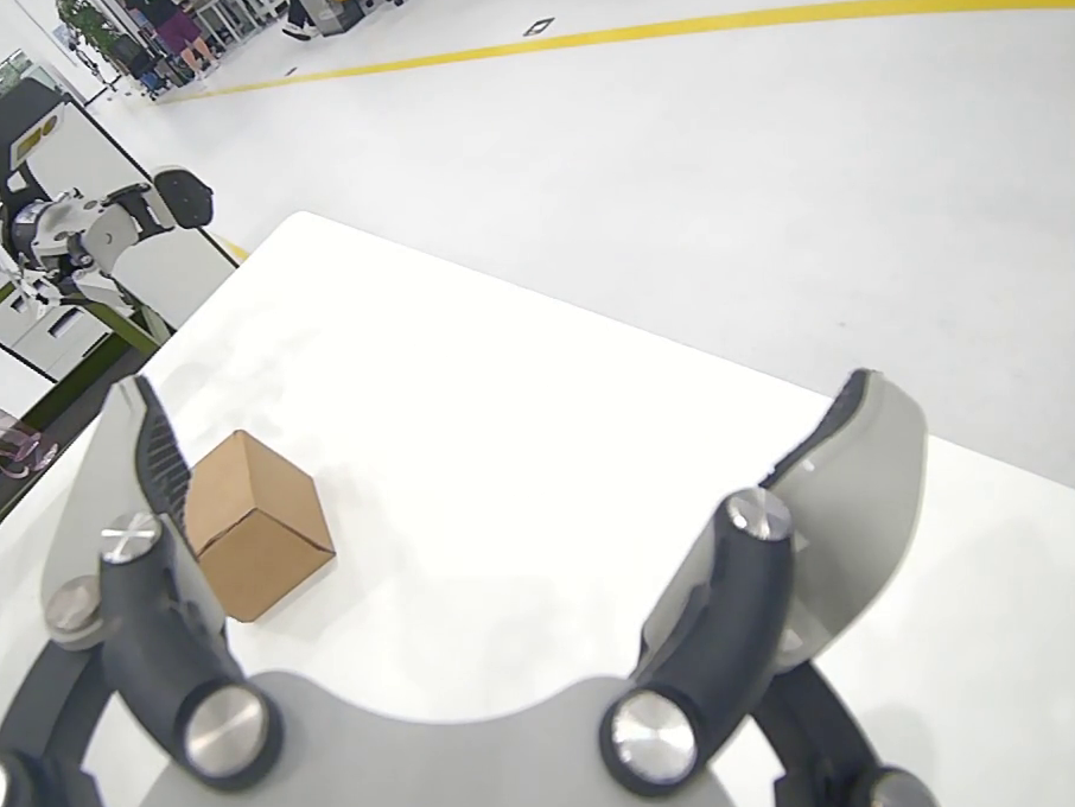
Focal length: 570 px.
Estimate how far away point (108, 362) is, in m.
1.145
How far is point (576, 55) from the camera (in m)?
2.146
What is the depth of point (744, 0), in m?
1.832
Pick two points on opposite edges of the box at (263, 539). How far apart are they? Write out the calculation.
Actual size ~ 10.9 cm
Edges: (200, 460), (298, 583)
Apparent size = sqrt((298 - 200)**2 + (583 - 460)**2) = 157 px
